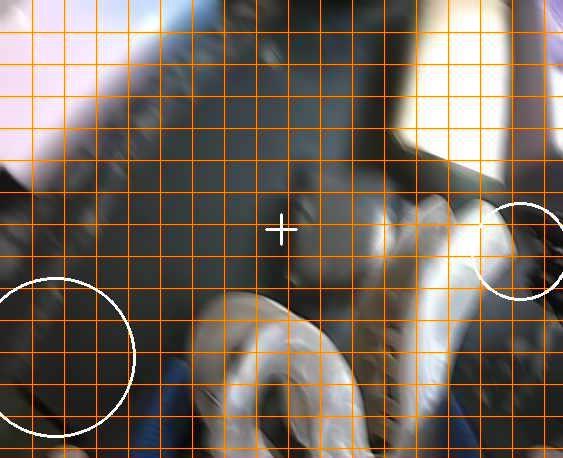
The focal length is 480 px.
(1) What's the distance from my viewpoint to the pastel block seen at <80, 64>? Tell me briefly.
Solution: Depth: 171mm.
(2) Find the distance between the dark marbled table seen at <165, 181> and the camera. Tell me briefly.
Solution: Roughly 197mm.
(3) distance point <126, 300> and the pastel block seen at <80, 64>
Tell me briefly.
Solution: That's roughly 97mm.
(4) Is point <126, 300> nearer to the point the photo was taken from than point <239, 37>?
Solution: Yes.
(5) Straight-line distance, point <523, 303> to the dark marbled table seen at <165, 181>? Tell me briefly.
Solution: I'd say 173mm.
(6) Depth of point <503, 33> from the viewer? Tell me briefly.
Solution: Depth: 192mm.
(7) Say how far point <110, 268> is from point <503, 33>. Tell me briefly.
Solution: Close to 204mm.
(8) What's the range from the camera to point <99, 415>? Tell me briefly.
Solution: 174mm or so.
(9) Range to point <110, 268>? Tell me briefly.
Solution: Approximately 187mm.
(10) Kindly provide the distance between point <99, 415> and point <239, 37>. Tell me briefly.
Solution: roughly 181mm
